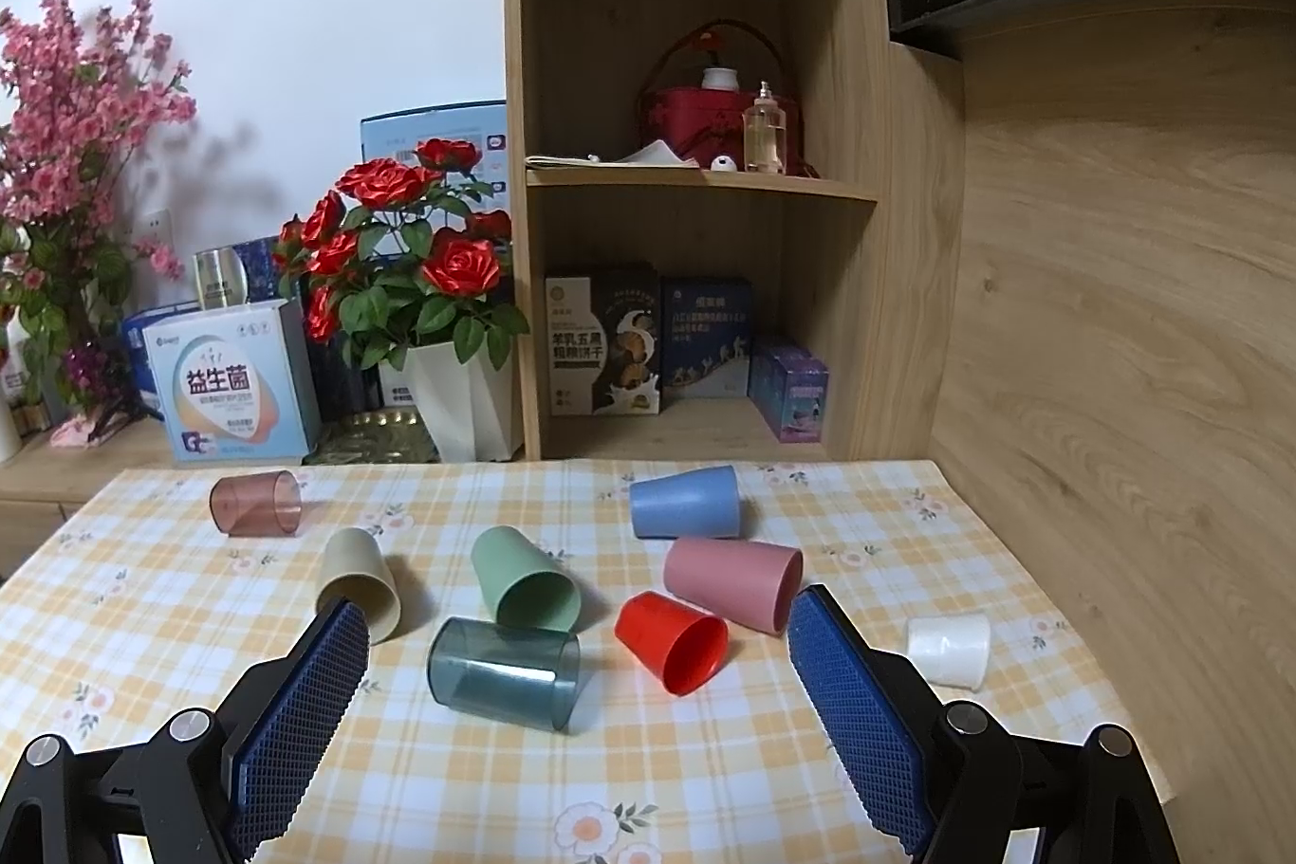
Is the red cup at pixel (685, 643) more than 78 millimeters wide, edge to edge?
no

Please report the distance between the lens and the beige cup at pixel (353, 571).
430 millimeters

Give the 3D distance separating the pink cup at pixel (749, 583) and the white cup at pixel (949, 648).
168 millimeters

